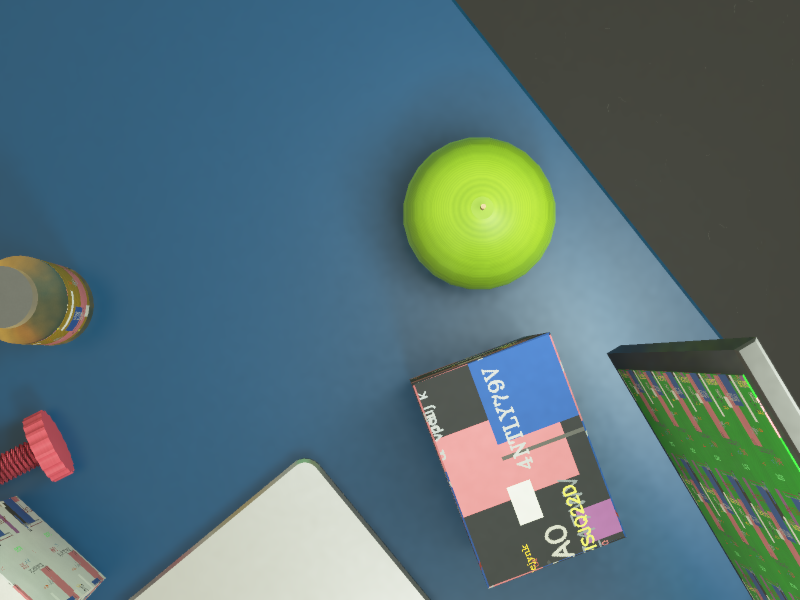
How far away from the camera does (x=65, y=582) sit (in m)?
0.917

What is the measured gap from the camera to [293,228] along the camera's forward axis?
3.289 ft

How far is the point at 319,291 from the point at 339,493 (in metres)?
0.112

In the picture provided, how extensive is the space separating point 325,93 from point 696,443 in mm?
345

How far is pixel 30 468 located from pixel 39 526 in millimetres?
32

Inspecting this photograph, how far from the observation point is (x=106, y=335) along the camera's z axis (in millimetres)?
1000

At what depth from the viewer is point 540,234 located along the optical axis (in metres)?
0.942

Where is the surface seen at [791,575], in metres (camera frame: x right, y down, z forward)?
(0.155, 0.109, 0.711)

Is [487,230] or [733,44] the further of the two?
[733,44]

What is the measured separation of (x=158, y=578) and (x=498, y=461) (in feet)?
0.817

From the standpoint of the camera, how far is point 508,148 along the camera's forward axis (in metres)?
0.948

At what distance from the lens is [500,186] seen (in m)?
0.930

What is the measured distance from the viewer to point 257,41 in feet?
3.300

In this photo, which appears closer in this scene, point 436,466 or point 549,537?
point 549,537

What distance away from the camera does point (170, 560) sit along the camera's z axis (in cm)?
99.6

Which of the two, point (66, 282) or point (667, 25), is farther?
point (667, 25)

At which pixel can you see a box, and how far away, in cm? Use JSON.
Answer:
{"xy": [517, 458], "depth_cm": 82.9}

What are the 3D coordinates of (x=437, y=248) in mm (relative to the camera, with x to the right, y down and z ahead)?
(20, -27, 938)
